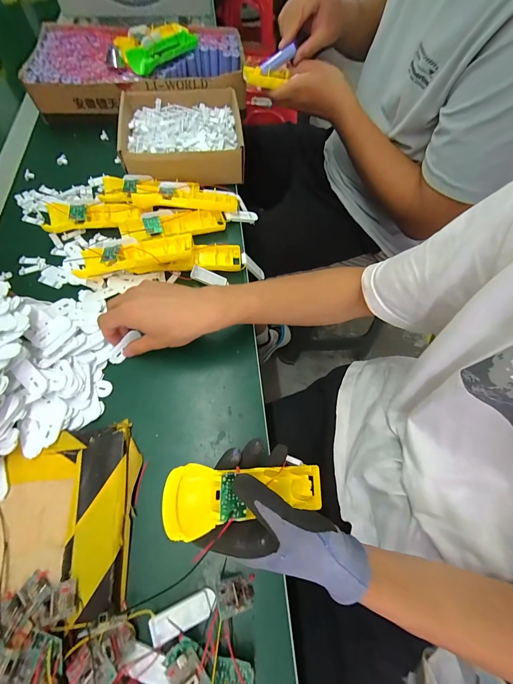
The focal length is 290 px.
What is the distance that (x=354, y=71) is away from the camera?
63.9cm

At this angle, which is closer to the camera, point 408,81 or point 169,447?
point 169,447

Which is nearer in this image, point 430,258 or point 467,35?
point 430,258

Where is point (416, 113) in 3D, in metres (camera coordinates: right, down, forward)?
(0.236, -0.339, 0.429)

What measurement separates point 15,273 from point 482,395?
59.2 cm

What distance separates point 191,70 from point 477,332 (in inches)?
28.48

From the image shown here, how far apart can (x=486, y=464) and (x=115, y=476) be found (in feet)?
1.271

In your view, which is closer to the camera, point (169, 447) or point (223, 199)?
point (169, 447)

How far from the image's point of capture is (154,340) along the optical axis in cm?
33.7

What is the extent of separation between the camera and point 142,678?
0.796 ft

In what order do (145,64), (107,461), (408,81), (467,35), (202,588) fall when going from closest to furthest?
1. (202,588)
2. (107,461)
3. (467,35)
4. (408,81)
5. (145,64)

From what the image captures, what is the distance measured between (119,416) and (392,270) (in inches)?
14.16

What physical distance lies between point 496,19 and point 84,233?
0.578 metres

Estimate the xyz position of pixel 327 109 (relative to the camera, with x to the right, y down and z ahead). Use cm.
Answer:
(12.2, -39.8, 49.6)

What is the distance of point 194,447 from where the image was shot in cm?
33.5

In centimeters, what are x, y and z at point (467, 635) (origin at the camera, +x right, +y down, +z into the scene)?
(19.0, 26.4, 26.1)

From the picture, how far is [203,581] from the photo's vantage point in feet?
0.927

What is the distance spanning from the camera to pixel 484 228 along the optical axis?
0.232 m

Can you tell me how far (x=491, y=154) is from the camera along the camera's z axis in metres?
0.373

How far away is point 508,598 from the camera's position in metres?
0.280

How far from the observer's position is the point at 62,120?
56.0 centimetres

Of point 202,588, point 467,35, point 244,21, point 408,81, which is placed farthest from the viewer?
point 244,21

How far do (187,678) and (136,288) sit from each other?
1.166 ft
